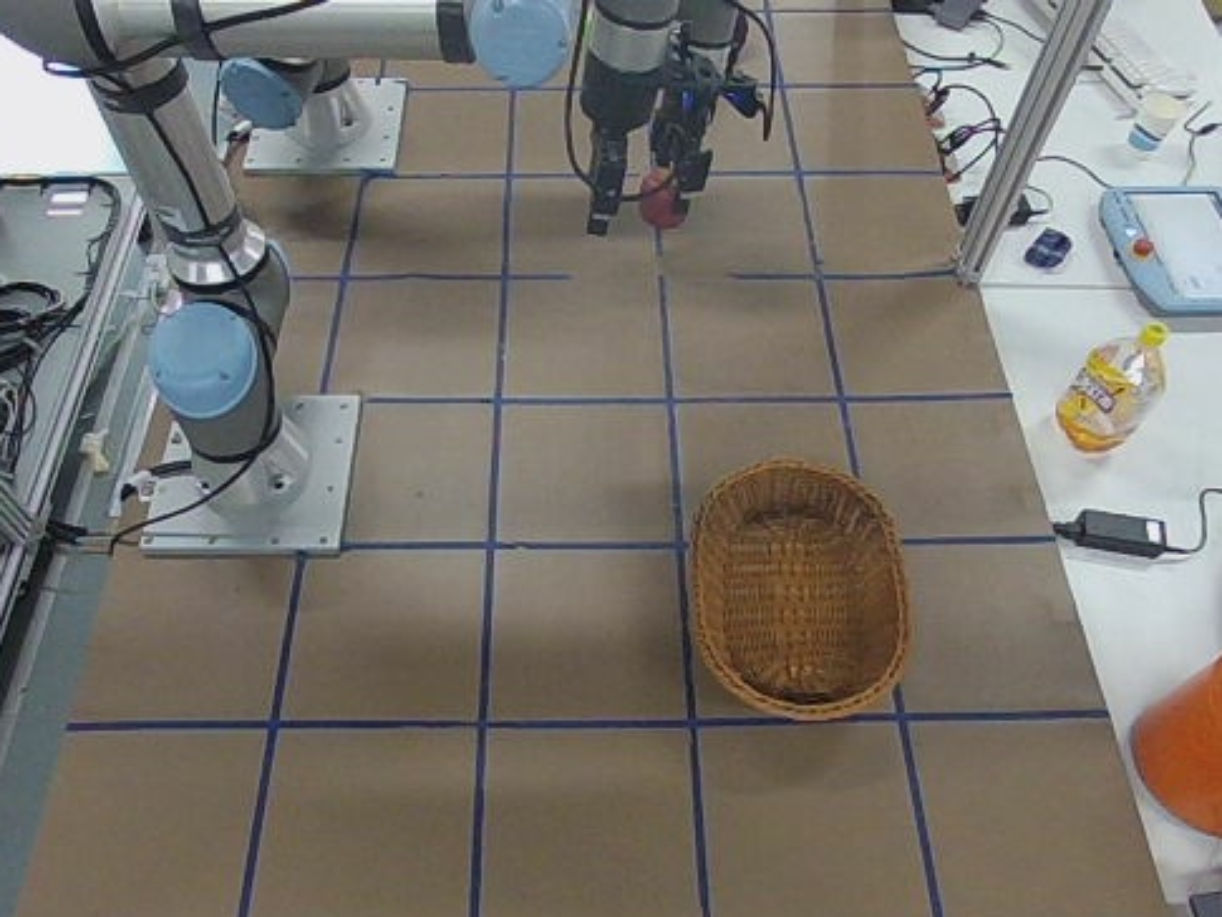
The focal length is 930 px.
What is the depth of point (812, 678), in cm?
106.9
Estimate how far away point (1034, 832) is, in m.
1.00
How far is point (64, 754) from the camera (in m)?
1.04
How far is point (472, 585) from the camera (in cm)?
115.1
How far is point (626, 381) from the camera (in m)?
1.31
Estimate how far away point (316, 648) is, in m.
1.11
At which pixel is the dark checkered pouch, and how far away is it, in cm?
(1049, 248), 152.0 cm
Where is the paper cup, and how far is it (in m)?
(1147, 132), 1.653 m
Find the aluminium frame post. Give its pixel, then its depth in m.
(1069, 49), 1.101 m
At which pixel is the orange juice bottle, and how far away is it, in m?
(1114, 391), 1.262 m
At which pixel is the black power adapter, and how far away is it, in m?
(1135, 532), 1.254 m
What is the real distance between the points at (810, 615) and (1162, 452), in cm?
65.8
